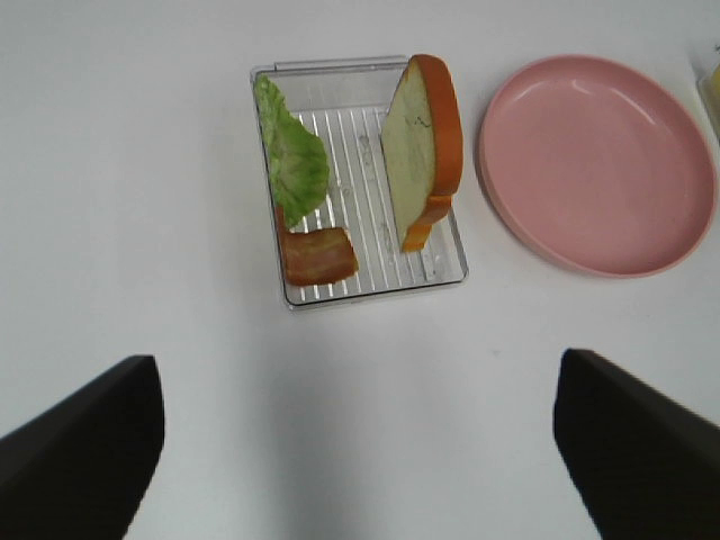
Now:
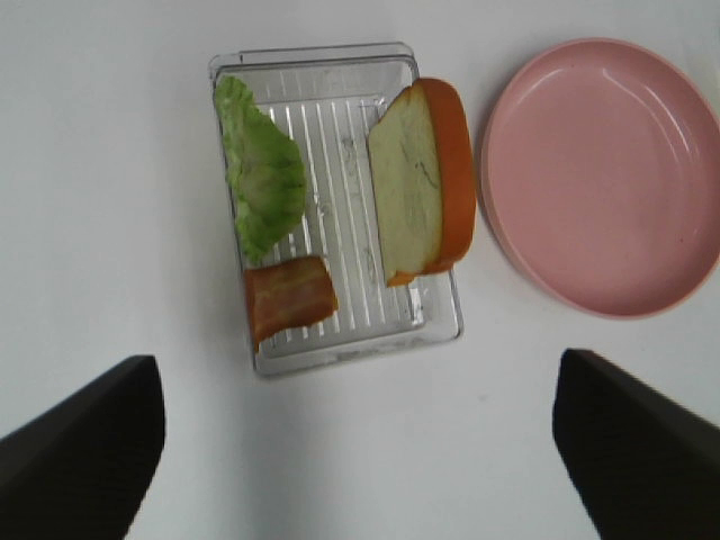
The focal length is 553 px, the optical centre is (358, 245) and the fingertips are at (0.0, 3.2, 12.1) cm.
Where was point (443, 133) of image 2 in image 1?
[432, 83]
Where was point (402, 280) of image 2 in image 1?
[414, 242]
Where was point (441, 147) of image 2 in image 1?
[431, 93]
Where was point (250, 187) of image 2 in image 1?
[283, 170]
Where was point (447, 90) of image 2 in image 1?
[435, 58]
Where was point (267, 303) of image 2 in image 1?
[296, 259]
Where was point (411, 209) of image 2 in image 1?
[414, 163]
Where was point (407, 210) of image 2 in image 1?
[411, 167]
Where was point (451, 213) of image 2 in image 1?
[442, 145]
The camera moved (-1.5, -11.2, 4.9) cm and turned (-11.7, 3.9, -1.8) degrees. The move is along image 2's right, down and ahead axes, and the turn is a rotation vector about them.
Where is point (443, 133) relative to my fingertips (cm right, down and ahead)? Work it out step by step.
Match in image 1: (432, 83)
Lens distortion: small
With the camera's turn undone = (432, 83) rotated by (11.7, -3.9, 1.8) degrees = (406, -45)
Shift in y = -45 - 133 = -178 px
Pixels from centre = -45 - 245 = -290 px
Depth = (focal length * move down - pixels from centre * move ahead) / shift = (553 * (-11.2) - (-290) * 4.9) / (-178) = (-6193.6 - (-1421)) / (-178) = -4772.6 / (-178) = 26.8 cm
Right of the camera = (x - centre x) * depth / focal length = (443 - 358) * 26.8 / 553 = 4.1 cm
Down from the camera = (y - centre y) * depth / focal length = (133 - 245) * 26.8 / 553 = -5.4 cm
From the fingertips = (right, down, depth) - fingertips = (4.1, -5.4, 26.8) - (0.0, 3.2, 12.1) = (4.1, -8.6, 14.7) cm
Is that point where the fingertips would close? no
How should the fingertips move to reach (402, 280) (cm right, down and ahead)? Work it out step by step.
Match in image 1: (414, 242)
Lens distortion: small
With the camera's turn undone = (414, 242) rotated by (11.7, -3.9, 1.8) degrees = (379, 129)
Shift in y = 129 - 280 = -151 px
Pixels from centre = 129 - 245 = -116 px
Depth = (focal length * move down - pixels from centre * move ahead) / shift = (553 * (-11.2) - (-116) * 4.9) / (-151) = (-6193.6 - (-568.4)) / (-151) = -5625.2 / (-151) = 37.3 cm
Right of the camera = (x - centre x) * depth / focal length = (402 - 358) * 37.3 / 553 = 3.0 cm
Down from the camera = (y - centre y) * depth / focal length = (280 - 245) * 37.3 / 553 = 2.4 cm
From the fingertips = (right, down, depth) - fingertips = (3.0, 2.4, 37.3) - (0.0, 3.2, 12.1) = (3.0, -0.8, 25.2) cm
Is that point where the fingertips would close? no
